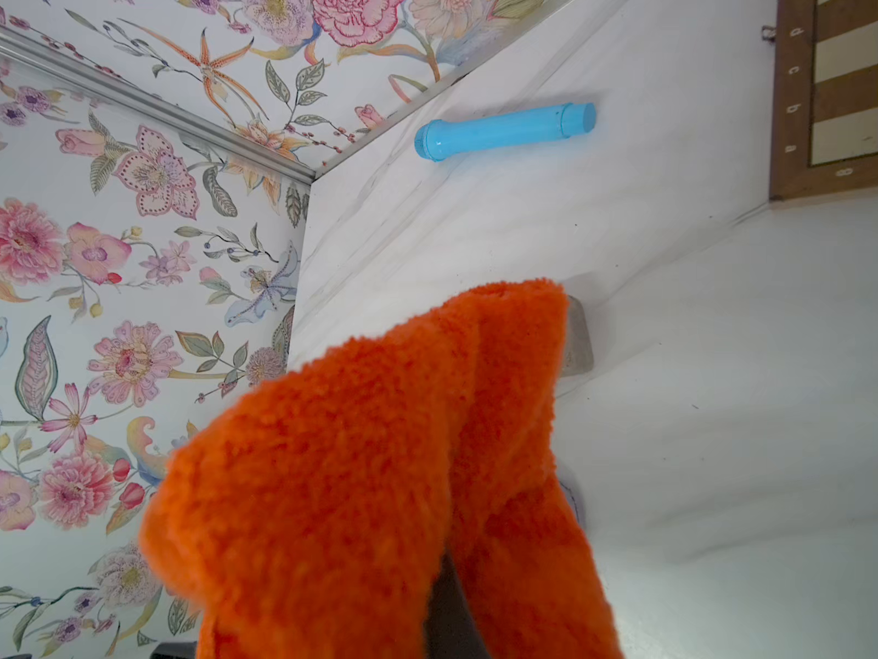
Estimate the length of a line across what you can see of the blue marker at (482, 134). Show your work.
Actual size ≈ 21.8 cm
Endpoints: (415, 143), (595, 120)
Apparent size = √((595 − 415)² + (143 − 120)²) = 181 px
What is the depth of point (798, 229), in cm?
23.9
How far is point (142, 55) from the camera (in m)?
0.618
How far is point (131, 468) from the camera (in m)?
0.710
